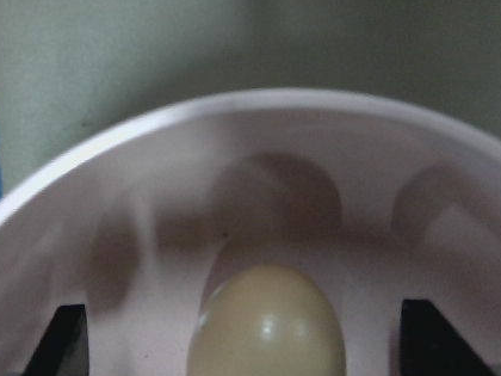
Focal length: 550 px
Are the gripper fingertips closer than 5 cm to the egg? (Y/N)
Y

